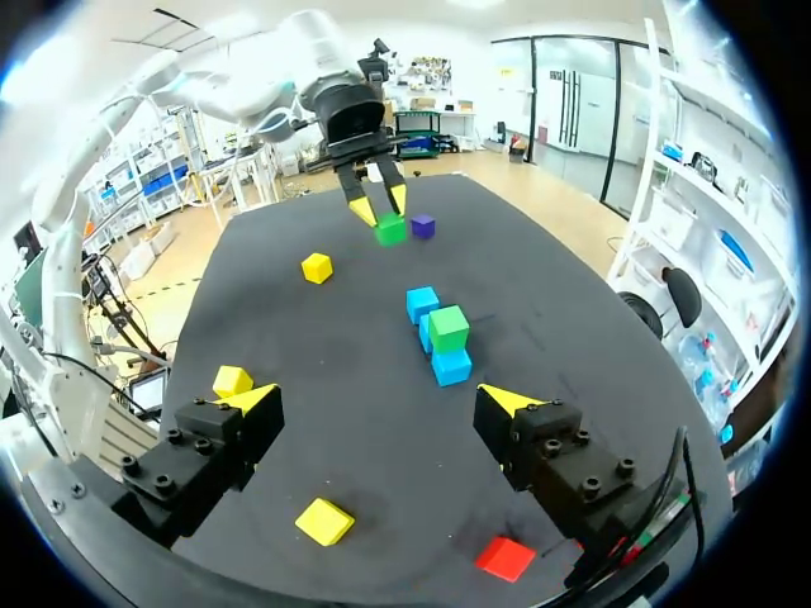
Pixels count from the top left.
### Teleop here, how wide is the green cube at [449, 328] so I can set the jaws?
35 millimeters

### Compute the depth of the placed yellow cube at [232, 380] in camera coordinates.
226 millimeters

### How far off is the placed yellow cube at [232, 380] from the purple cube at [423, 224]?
364 millimeters

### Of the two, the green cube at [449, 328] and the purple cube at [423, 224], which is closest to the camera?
The green cube

